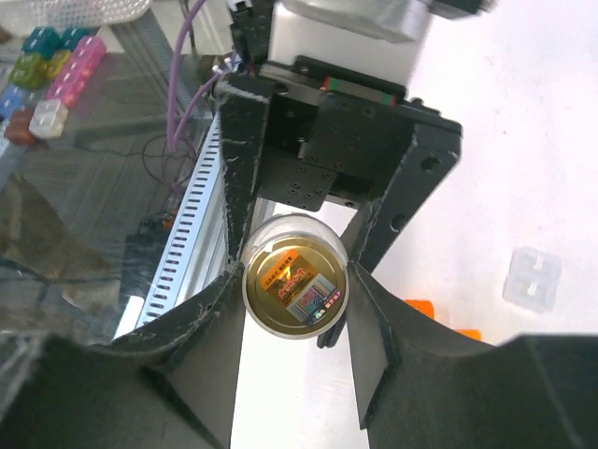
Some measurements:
From the fingertips, the distance to the vial at pixel (295, 281) comes to 13 mm.
